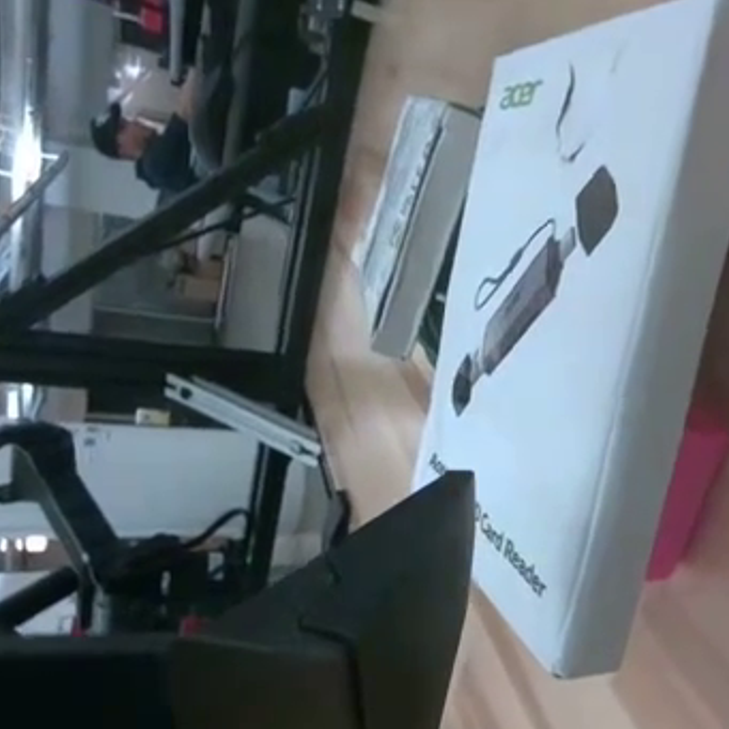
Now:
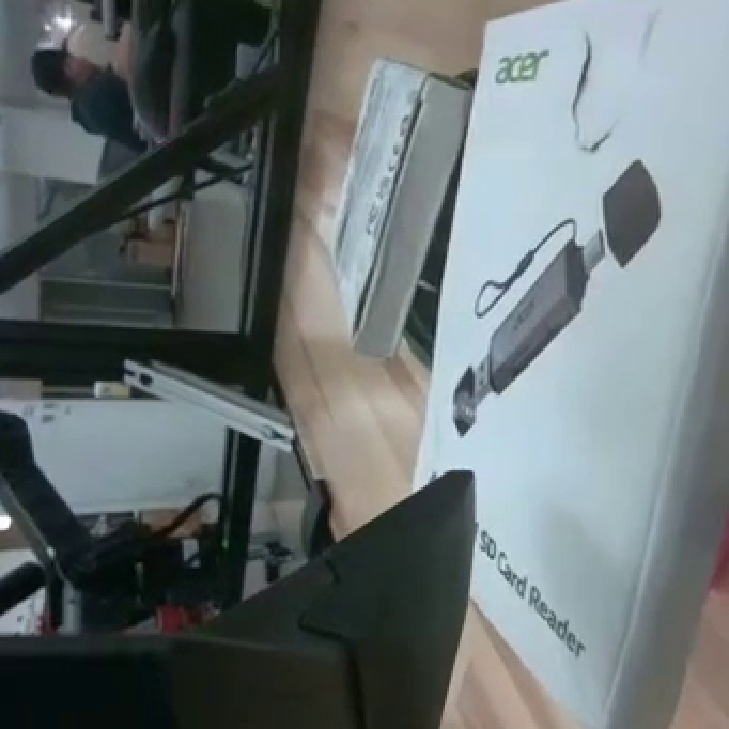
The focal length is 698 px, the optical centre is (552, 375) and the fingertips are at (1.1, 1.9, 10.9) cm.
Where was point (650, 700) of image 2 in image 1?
[600, 634]
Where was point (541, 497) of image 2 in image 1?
[520, 468]
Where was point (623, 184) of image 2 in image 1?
[591, 187]
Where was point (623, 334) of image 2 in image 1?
[586, 313]
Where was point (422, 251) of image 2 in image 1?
[436, 264]
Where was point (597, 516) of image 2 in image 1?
[560, 483]
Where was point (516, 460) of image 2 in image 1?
[501, 431]
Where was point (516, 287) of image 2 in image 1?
[507, 281]
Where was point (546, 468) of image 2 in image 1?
[525, 443]
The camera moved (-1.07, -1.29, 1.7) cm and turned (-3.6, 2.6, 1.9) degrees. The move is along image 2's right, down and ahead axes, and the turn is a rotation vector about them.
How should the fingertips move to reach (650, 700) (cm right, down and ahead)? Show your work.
Same point in image 1: (600, 634)
Lens distortion: small
Corrected for the turn = (600, 634) rotated by (3.6, -2.6, -1.9) degrees = (575, 583)
Parallax in y = 583 - 700 = -117 px
Pixels from centre = 583 - 375 = 208 px
Depth = (focal length * move down - pixels from centre * move ahead) / parallax = (698 * (-1.29) - 208 * 1.7) / (-117) = (-900.42 - 353.6) / (-117) = -1254.02 / (-117) = 10.7 cm
Right of the camera = (x - centre x) * depth / focal length = (650 - 552) * 10.7 / 698 = 1.5 cm
Down from the camera = (y - centre y) * depth / focal length = (700 - 375) * 10.7 / 698 = 5.0 cm
Offset = (right, down, depth) - fingertips = (1.5, 5.0, 10.7) - (1.1, 1.9, 10.9) = (0.4, 3.1, -0.2) cm
Between the fingers? no
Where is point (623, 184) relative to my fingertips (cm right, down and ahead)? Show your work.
Same point in image 1: (591, 187)
Lens distortion: small
Corrected for the turn = (591, 187) rotated by (3.6, -2.6, -1.9) degrees = (553, 139)
Parallax in x = 553 - 623 = -70 px
Pixels from centre = 553 - 552 = 1 px
Depth = (focal length * move right - pixels from centre * move ahead) / parallax = (698 * (-1.07) - 1 * 1.7) / (-70) = (-746.86 - 1.7) / (-70) = -748.56 / (-70) = 10.7 cm
Right of the camera = (x - centre x) * depth / focal length = (623 - 552) * 10.7 / 698 = 1.1 cm
Down from the camera = (y - centre y) * depth / focal length = (184 - 375) * 10.7 / 698 = -2.9 cm
Offset = (right, down, depth) - fingertips = (1.1, -2.9, 10.7) - (1.1, 1.9, 10.9) = (0.0, -4.8, -0.2) cm
Between the fingers? no
